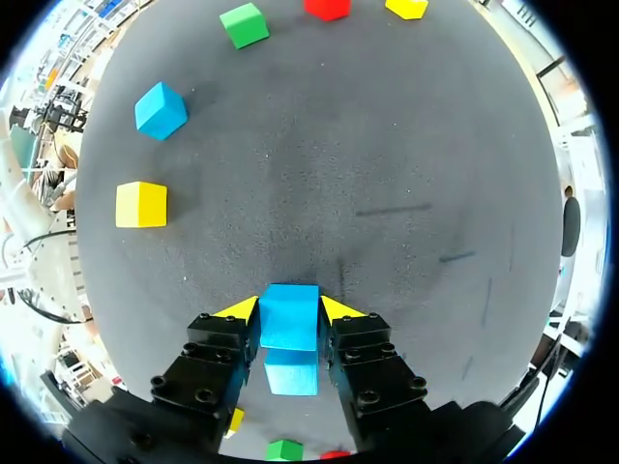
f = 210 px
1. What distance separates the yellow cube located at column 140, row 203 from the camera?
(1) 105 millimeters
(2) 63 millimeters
1
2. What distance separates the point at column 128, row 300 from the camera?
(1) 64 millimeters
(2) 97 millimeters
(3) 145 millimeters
3
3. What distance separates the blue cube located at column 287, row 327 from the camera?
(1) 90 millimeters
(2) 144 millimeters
1
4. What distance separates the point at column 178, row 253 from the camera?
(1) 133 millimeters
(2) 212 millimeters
1
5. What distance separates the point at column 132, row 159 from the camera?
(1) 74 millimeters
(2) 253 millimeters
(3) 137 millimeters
3
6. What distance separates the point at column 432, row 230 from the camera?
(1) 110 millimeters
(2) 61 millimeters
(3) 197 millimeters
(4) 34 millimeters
1
